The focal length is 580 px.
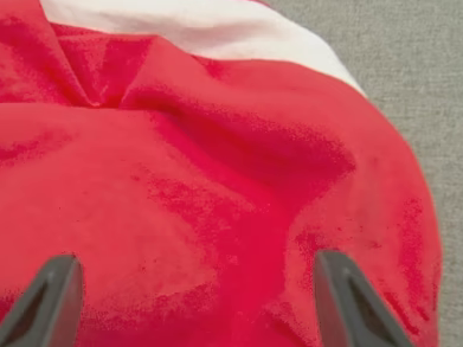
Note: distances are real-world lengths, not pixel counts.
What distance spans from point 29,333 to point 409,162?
0.362 feet

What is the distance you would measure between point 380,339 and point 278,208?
0.08m

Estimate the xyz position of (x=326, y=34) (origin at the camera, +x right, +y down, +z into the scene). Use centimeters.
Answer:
(3.9, -5.7, 25.4)

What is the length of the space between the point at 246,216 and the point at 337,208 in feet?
0.08

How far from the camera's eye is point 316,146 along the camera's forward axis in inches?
6.24

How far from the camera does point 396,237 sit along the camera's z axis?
0.471 feet

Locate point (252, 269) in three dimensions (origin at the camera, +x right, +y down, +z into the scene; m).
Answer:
(0.005, 0.025, 0.150)

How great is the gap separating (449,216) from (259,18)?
93mm

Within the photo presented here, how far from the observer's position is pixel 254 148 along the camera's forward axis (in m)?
0.17

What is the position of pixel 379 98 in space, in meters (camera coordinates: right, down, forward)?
(0.052, -0.026, 0.217)

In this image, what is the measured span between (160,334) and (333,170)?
0.203 feet

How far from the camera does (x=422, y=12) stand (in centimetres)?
25.9

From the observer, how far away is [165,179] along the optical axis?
16.7cm

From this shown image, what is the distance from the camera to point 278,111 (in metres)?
0.17

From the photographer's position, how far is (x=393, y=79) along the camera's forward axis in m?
0.22

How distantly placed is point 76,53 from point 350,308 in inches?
6.64

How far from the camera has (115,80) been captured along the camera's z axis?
0.22 meters

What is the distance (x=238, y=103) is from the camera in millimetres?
175
